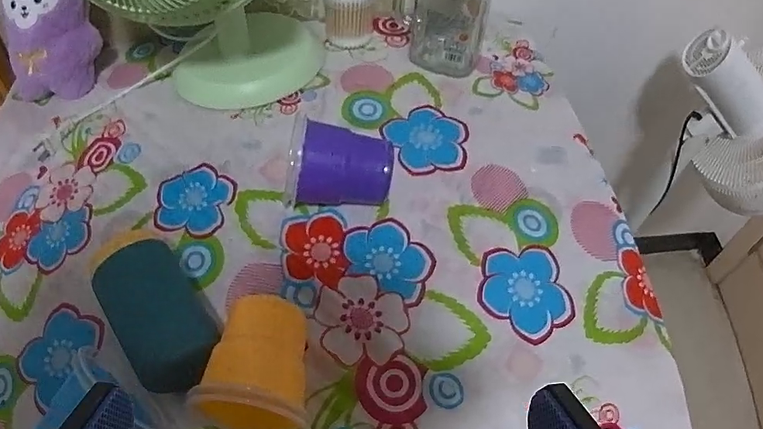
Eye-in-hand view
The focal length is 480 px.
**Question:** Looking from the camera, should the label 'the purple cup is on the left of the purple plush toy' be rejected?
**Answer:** Yes

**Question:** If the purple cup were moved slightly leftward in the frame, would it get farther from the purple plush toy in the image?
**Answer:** No

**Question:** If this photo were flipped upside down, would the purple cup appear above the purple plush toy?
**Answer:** Yes

